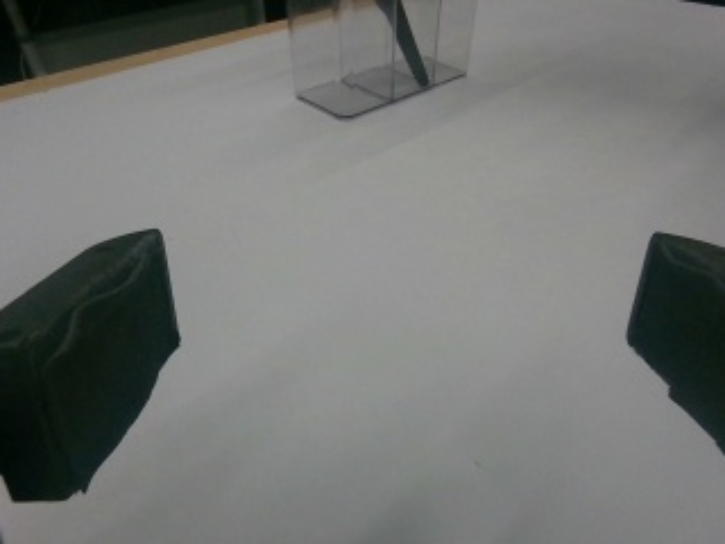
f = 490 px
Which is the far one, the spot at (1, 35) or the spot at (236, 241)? The farther one is the spot at (1, 35).
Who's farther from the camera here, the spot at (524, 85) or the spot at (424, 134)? The spot at (524, 85) is the farther one.
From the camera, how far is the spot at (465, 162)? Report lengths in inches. Depth: 11.3 in.
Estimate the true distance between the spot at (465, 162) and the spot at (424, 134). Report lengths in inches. ~1.6 in
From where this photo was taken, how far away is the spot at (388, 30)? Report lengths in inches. Roughly 12.3 in from the viewpoint.
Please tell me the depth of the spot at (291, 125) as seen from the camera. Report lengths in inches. The spot at (291, 125) sits about 12.8 in away.
